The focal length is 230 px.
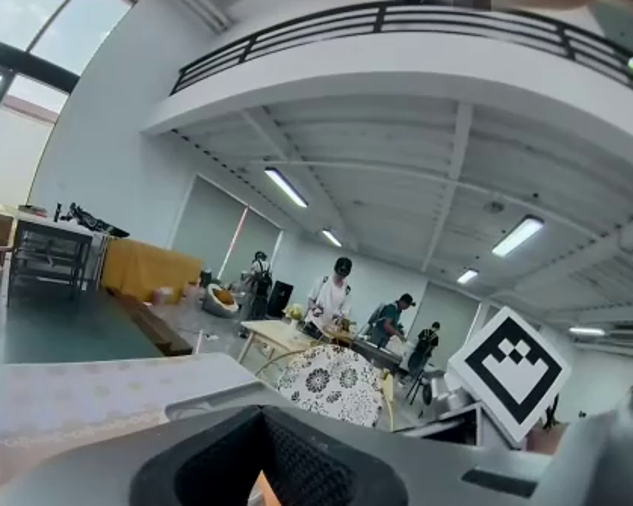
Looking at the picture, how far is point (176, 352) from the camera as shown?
1865mm

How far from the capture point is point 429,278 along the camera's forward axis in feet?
18.40

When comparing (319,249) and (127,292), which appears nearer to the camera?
(127,292)

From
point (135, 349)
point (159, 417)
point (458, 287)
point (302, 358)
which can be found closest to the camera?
point (159, 417)

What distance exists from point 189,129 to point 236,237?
8.203 ft

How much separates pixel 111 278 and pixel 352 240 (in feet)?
16.45

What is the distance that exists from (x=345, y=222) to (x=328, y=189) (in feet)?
4.63

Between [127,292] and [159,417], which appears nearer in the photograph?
[159,417]

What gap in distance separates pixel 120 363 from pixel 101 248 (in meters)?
2.94

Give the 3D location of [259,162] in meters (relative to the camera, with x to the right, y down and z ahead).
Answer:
(-0.797, -1.372, 3.305)

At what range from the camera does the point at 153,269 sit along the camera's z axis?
3089mm

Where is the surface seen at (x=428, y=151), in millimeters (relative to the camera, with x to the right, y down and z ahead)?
(1087, -978, 2174)

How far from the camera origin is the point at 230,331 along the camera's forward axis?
3480mm

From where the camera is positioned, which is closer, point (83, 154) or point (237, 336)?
point (83, 154)

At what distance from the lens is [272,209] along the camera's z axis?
18.594 ft

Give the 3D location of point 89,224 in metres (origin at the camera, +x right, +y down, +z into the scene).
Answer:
(-2.491, -0.467, 1.814)

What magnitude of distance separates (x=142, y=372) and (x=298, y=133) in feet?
9.20

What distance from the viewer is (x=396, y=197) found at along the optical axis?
3275mm

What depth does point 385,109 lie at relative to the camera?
1.87 meters

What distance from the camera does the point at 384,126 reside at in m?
2.07

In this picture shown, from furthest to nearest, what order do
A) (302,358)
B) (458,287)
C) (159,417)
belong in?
(458,287) > (302,358) > (159,417)

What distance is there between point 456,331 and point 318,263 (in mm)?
3960

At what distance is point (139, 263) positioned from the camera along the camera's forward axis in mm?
2873
